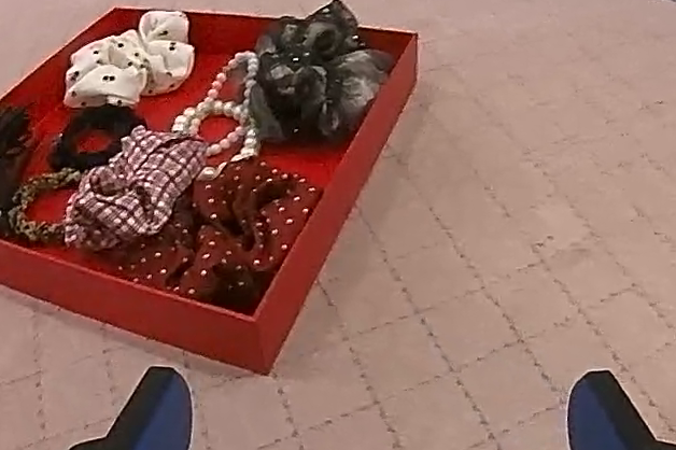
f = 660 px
Q: To tow the checked scrunchie near column 140, row 194 closer to the centre of the photo, which side of it should the rope be tied to, right or left?
a) left b) right
A: b
Q: If the photo were cut vertically halfway between the grey scrunchie near column 315, row 83 and the checked scrunchie near column 140, row 194, would the grey scrunchie near column 315, row 83 be on the right or left piece?
a) left b) right
A: b
Q: If objects are stored in an array ordered by image column, with index 0 at the left, which gets index 0: the white dotted scrunchie near column 129, row 67 or the grey scrunchie near column 315, row 83?
a) the white dotted scrunchie b) the grey scrunchie
A: a
